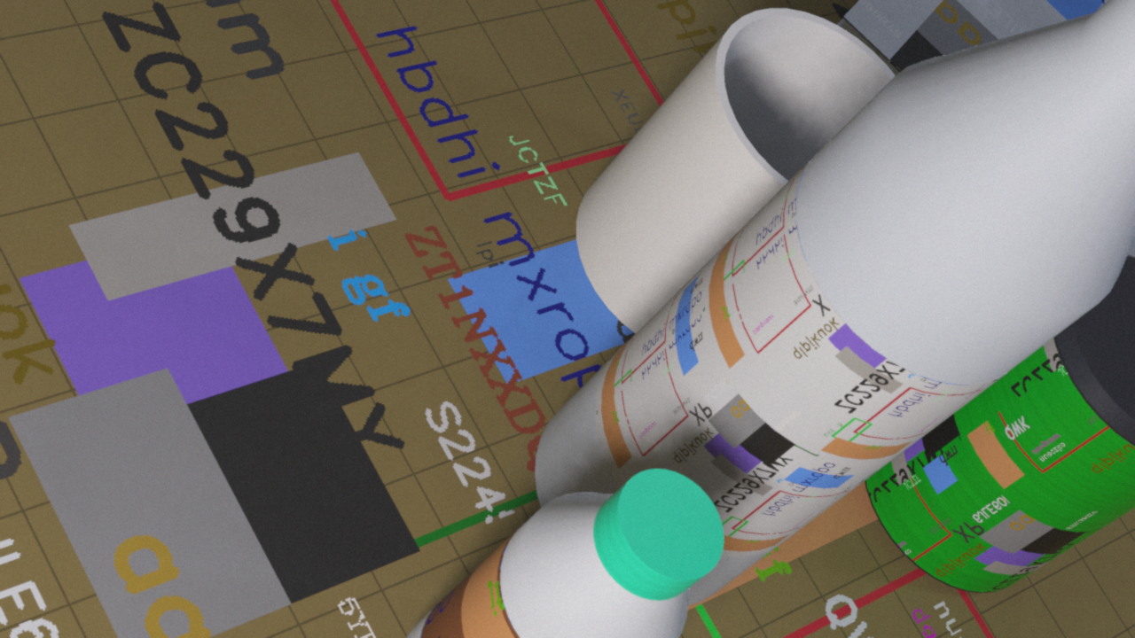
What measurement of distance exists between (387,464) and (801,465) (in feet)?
0.425

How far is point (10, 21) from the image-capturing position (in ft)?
2.088

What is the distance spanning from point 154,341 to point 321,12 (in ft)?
0.488

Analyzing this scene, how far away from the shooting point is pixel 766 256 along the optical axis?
1.780 ft

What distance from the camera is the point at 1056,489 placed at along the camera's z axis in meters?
0.644

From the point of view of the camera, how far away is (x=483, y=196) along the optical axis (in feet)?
2.268

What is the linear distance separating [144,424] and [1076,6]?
0.461m

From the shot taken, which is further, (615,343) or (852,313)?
(615,343)

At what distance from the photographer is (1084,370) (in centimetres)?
62.0

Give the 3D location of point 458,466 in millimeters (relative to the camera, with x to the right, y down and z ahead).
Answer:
(-33, 45, 632)

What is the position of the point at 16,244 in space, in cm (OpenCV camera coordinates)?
(-15.8, -2.2, 59.9)

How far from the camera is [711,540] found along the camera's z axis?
0.516m

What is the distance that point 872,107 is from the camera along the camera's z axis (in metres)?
0.518

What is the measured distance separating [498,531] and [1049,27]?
0.232 metres

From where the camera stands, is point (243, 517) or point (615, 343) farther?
point (615, 343)

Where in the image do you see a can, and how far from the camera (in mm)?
(1023,459), 644 mm

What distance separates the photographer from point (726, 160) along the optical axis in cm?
63.1

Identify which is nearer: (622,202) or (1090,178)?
(1090,178)
